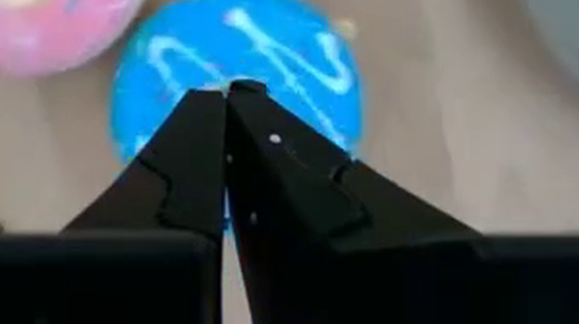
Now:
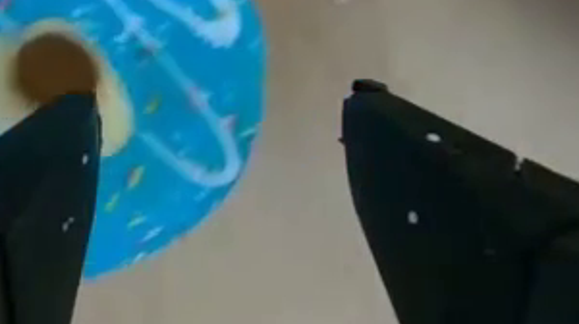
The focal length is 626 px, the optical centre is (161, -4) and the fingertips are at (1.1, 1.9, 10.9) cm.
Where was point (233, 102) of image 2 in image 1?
[346, 127]
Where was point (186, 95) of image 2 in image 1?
[320, 121]
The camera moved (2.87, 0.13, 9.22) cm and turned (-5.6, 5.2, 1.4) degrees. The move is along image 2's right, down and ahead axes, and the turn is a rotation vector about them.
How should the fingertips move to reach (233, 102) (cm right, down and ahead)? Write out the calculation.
Match in image 1: (346, 127)
Lens distortion: small
With the camera's turn undone = (346, 127) rotated by (5.6, -5.2, -1.4) degrees = (286, 58)
Disparity in x = 286 - 233 = 53 px
Pixels from centre = 286 - 161 = 125 px
Depth = (focal length · move right - pixels from centre · move ahead) / disparity = (626 · 2.87 - 125 · 9.22) / 53 = (1796.62 - 1152.5) / 53 = 644.12 / 53 = 12.2 cm
Right of the camera = (x - centre x) · depth / focal length = (233 - 161) · 12.2 / 626 = 1.4 cm
Down from the camera = (y - centre y) · depth / focal length = (102 - (-4)) · 12.2 / 626 = 2.1 cm
From the fingertips = (right, down, depth) - fingertips = (1.4, 2.1, 12.2) - (1.1, 1.9, 10.9) = (0.3, 0.2, 1.3) cm
Between the fingers? maybe
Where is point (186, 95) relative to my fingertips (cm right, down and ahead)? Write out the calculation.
Match in image 1: (320, 121)
Lens distortion: small
With the camera's turn undone = (320, 121) rotated by (5.6, -5.2, -1.4) degrees = (261, 54)
Disparity in x = 261 - 186 = 75 px
Pixels from centre = 261 - 161 = 100 px
Depth = (focal length · move right - pixels from centre · move ahead) / disparity = (626 · 2.87 - 100 · 9.22) / 75 = (1796.62 - 922) / 75 = 874.62 / 75 = 11.7 cm
Right of the camera = (x - centre x) · depth / focal length = (186 - 161) · 11.7 / 626 = 0.5 cm
Down from the camera = (y - centre y) · depth / focal length = (95 - (-4)) · 11.7 / 626 = 1.9 cm
From the fingertips = (right, down, depth) - fingertips = (0.5, 1.9, 11.7) - (1.1, 1.9, 10.9) = (-0.6, 0.0, 0.8) cm
Between the fingers? maybe
